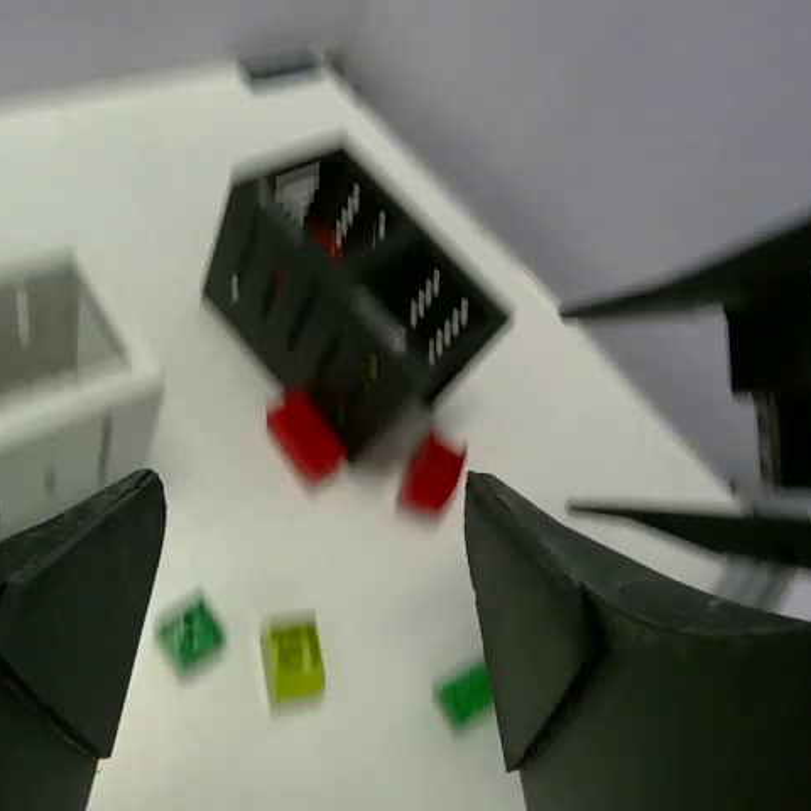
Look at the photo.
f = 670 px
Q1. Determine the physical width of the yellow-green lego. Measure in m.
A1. 0.035 metres.

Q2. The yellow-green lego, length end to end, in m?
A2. 0.051 metres.

